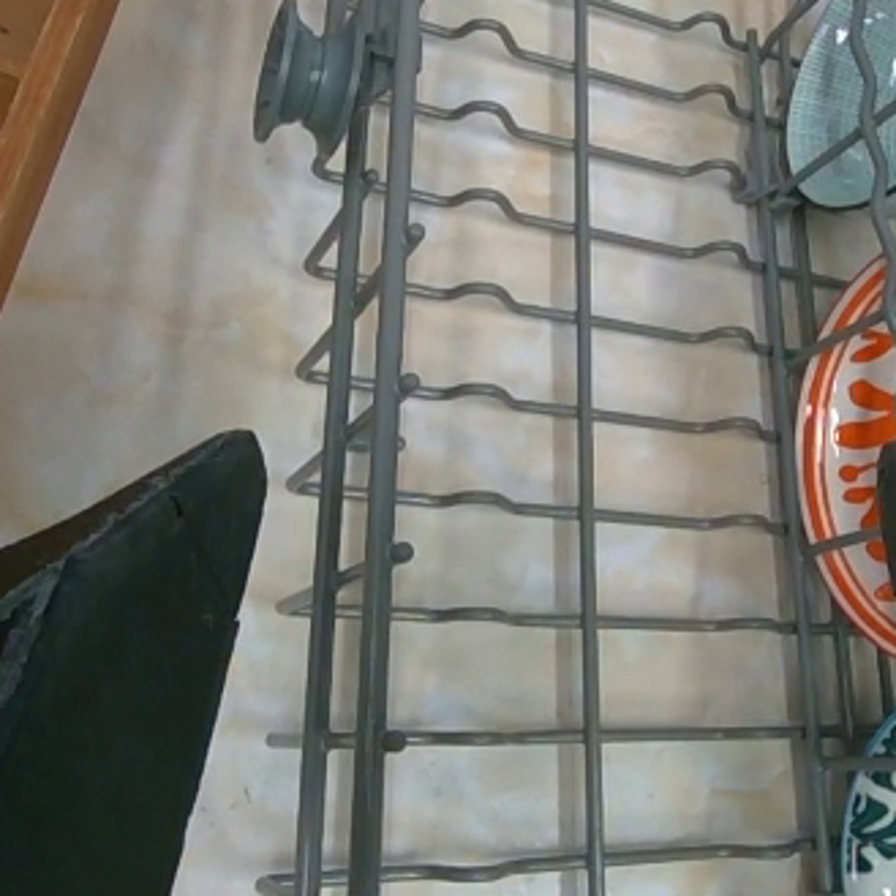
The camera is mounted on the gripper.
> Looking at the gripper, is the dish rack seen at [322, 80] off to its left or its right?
Left.
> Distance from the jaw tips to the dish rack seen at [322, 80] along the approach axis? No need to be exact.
0.09 meters.
